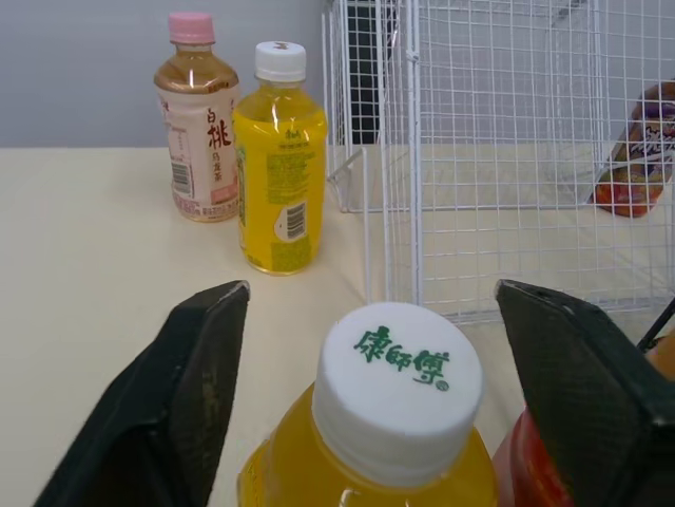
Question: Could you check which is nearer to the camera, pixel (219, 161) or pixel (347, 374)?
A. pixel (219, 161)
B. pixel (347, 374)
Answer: B.

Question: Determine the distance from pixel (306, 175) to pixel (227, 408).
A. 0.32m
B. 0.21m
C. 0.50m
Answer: B.

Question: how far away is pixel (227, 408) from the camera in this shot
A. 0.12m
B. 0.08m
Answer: B.

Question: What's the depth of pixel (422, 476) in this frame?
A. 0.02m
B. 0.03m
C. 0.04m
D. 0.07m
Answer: D.

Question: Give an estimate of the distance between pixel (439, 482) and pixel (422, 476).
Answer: 0.01m

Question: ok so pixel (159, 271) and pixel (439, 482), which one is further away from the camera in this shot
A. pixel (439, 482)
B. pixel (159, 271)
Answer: B.

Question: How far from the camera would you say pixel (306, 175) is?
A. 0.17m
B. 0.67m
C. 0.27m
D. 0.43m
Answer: C.

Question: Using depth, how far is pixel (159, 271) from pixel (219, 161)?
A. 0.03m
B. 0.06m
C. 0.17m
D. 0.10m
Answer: D.

